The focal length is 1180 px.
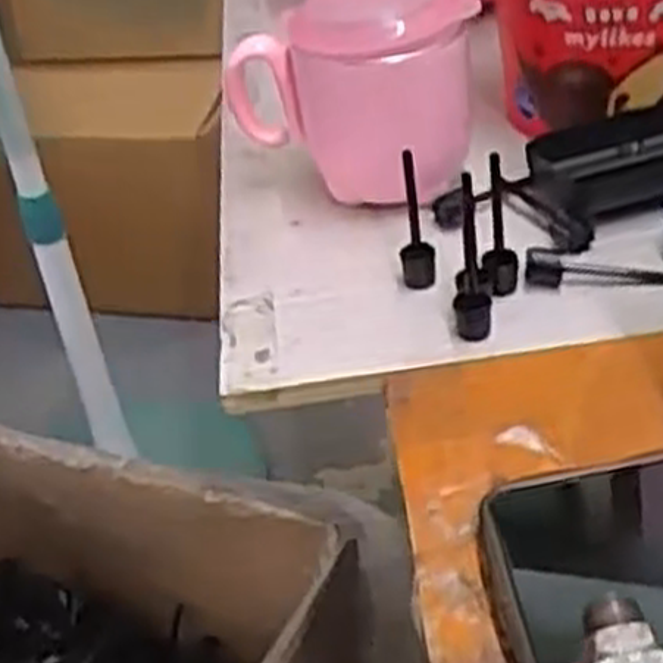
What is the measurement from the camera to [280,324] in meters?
0.495

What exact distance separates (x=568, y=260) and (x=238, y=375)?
0.143 metres

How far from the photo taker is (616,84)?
52.8cm

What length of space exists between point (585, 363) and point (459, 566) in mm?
107

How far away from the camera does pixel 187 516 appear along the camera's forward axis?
0.822 meters

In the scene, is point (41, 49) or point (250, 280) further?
point (41, 49)

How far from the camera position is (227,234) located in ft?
1.823

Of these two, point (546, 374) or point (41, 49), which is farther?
point (41, 49)

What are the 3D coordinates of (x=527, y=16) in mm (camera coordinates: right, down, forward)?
(89, -143, 524)

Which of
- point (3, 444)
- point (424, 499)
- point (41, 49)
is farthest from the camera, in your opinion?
point (41, 49)

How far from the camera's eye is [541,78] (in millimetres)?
546

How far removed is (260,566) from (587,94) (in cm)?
42.3

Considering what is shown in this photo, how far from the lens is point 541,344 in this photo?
1.506 ft

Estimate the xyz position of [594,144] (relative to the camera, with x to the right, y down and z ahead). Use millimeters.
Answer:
(121, -86, 534)

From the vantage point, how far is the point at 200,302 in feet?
5.539

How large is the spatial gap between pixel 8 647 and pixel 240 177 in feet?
1.870

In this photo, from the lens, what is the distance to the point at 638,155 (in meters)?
0.537

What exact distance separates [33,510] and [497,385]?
59.7 centimetres

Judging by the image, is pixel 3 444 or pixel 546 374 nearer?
pixel 546 374

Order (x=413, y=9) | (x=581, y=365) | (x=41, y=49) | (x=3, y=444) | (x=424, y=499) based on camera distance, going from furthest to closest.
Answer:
(x=41, y=49) > (x=3, y=444) > (x=413, y=9) > (x=581, y=365) > (x=424, y=499)

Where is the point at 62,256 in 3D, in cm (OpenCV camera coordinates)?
(-27.6, -7.7, 121.7)

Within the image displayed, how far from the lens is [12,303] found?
1.807 metres

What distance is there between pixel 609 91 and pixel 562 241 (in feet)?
0.283
